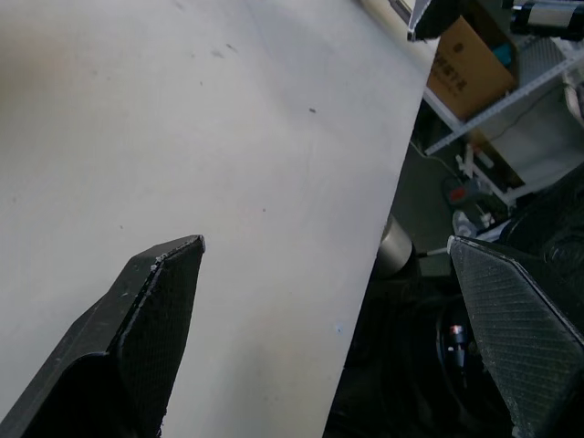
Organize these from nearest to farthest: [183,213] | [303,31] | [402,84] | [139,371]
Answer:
[139,371] → [183,213] → [303,31] → [402,84]

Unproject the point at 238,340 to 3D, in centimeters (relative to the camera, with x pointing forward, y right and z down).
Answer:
(11.8, -1.8, 4.0)

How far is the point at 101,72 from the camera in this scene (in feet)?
0.45

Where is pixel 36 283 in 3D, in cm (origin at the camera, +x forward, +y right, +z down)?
(9.4, -6.8, 1.7)

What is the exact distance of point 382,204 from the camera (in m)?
0.21

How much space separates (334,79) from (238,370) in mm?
181

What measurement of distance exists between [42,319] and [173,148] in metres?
0.07

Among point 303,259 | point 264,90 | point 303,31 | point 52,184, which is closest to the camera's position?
point 52,184

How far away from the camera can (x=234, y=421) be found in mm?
106

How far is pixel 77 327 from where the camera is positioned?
64 millimetres

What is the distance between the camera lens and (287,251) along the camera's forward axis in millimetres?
151

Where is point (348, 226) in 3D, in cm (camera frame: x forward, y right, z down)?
(18.0, 2.8, 0.4)

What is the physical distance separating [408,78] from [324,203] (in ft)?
0.59

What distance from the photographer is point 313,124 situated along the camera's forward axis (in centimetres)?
19.6

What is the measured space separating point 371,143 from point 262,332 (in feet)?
0.47

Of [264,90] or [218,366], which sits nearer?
[218,366]

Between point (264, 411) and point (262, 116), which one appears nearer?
point (264, 411)

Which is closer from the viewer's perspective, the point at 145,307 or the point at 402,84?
the point at 145,307

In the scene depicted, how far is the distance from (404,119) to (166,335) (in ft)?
0.78

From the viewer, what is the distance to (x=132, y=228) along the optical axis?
11.6 centimetres

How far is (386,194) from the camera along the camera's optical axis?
0.695ft

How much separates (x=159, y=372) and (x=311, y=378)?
7.6 cm

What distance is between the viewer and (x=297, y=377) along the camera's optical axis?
0.13m
